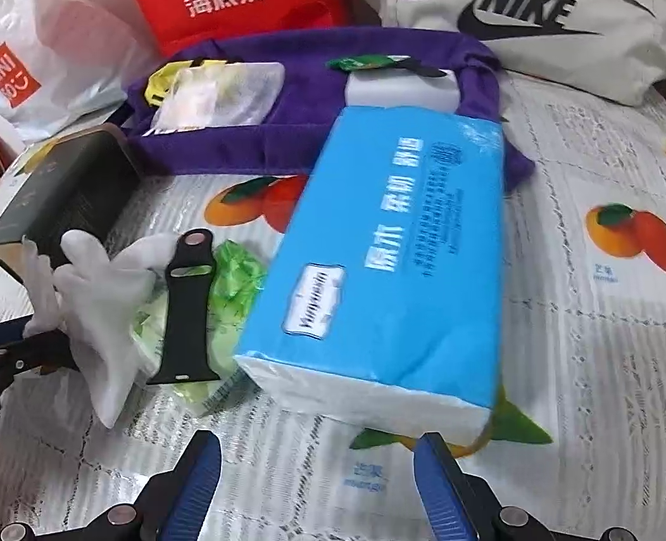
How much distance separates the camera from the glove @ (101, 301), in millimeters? About 169 mm.
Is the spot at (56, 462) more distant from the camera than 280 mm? No.
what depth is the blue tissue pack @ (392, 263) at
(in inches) About 5.2 in.
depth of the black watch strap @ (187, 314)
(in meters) About 0.173 m.
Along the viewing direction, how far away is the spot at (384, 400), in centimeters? About 12.0 cm.
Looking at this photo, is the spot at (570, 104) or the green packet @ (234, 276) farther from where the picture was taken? The spot at (570, 104).
